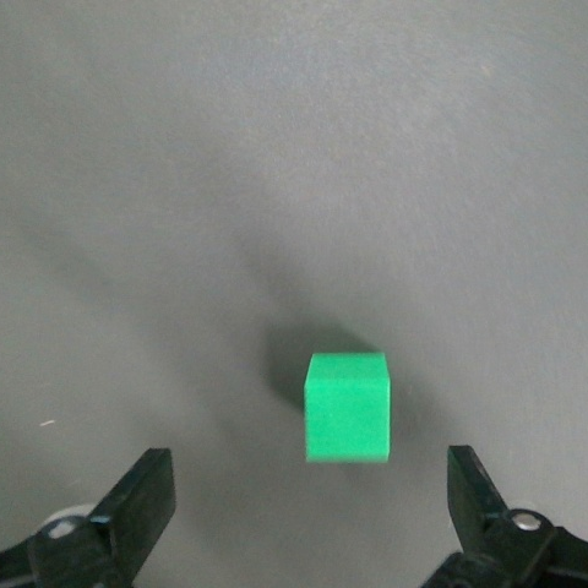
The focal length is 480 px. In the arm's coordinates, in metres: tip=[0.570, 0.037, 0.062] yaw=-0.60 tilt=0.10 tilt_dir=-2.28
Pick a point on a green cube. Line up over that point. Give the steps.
Green cube: at (347, 385)
Spot straight below the gripper: (316, 442)
Error right in the image: about 0.012 m
Error up in the image: about 0.024 m
Image right, in the arm's axes = (cos(yaw), sin(yaw)) = (cos(-0.60), sin(-0.60)) = (0.825, -0.565)
Image up, in the arm's axes = (-sin(yaw), cos(yaw)) = (0.565, 0.825)
Move = error right * image right + error up * image up = 0.012 * (0.825, -0.565) + 0.024 * (0.565, 0.825) = (0.023, 0.013) m
New position = tip + move = (0.570, 0.037) + (0.023, 0.013) = (0.593, 0.050) m
Length of the move = sqrt(0.023^2 + 0.013^2) = 0.026 m
Already lined up (within 0.02 m)? 0.026 >= 0.02, so no
